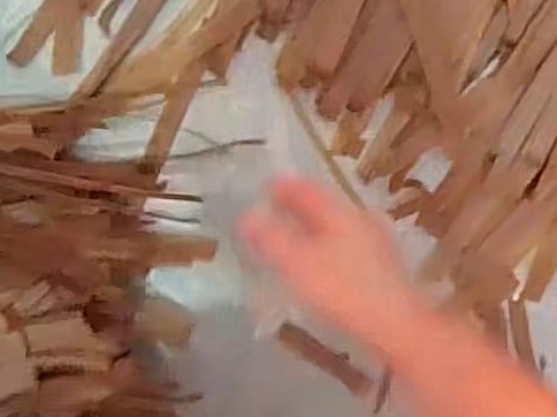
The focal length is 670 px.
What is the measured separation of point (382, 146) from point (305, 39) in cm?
10.1

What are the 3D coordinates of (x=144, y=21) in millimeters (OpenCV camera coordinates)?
(-102, -142, 513)

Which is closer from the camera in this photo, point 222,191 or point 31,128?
point 31,128

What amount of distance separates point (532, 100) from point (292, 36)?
0.627ft

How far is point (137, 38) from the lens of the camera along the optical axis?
512mm

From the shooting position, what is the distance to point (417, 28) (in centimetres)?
50.1

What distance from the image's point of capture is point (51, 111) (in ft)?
1.585

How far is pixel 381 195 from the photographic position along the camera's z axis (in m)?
0.533

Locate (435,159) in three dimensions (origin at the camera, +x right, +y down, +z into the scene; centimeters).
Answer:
(12.3, -3.8, 52.9)

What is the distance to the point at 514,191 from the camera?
0.532 metres

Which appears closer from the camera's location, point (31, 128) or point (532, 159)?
point (31, 128)

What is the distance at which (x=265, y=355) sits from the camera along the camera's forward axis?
0.530 meters

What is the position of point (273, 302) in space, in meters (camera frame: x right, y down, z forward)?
(-0.004, 0.074, 0.530)

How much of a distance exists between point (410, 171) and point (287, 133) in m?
0.101

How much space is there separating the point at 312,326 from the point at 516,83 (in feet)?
0.809

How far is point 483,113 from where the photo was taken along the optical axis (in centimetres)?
52.7

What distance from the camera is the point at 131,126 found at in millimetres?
504

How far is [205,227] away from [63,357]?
5.90 inches

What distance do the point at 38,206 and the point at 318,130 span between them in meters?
0.215

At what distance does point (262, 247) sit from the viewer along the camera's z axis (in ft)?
1.724

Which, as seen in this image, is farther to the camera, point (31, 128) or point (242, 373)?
point (242, 373)
